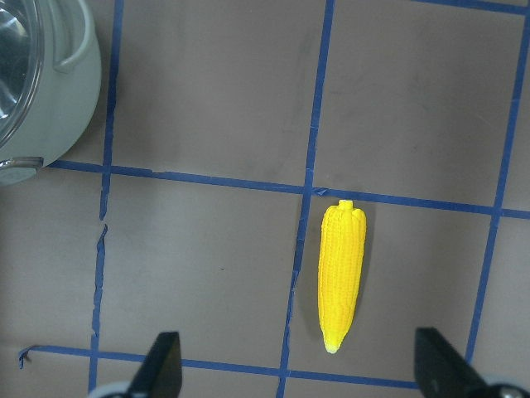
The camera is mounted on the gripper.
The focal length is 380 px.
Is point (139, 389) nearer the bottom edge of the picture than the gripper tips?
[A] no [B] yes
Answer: [B] yes
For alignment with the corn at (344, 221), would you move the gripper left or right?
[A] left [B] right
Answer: [B] right
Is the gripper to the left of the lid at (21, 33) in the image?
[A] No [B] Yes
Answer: [A] No
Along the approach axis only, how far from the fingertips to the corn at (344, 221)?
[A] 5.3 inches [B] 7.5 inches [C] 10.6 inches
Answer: [C] 10.6 inches
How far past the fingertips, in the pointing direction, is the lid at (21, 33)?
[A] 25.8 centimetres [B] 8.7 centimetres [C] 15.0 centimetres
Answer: [A] 25.8 centimetres
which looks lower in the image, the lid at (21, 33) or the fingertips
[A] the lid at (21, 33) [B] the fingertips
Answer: [B] the fingertips
